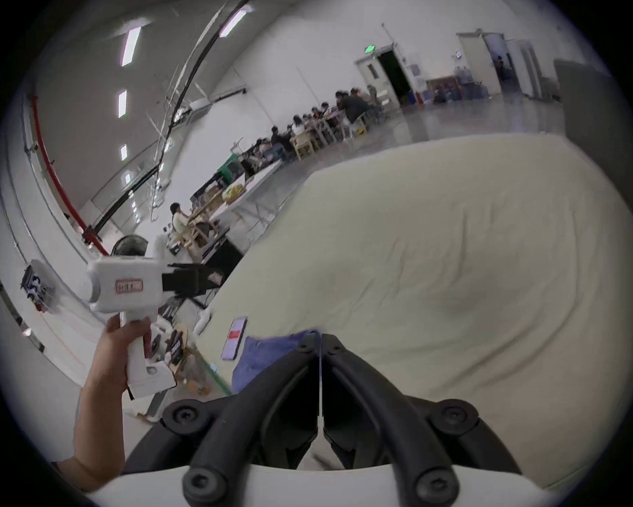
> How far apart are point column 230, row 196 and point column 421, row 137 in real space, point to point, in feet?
9.6 feet.
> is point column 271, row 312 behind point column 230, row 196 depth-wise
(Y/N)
N.
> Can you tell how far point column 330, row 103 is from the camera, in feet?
19.0 feet.
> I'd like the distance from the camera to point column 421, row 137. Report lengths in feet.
7.8 feet.
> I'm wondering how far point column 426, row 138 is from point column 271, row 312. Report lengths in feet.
10.1 feet.
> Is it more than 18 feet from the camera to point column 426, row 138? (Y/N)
N.
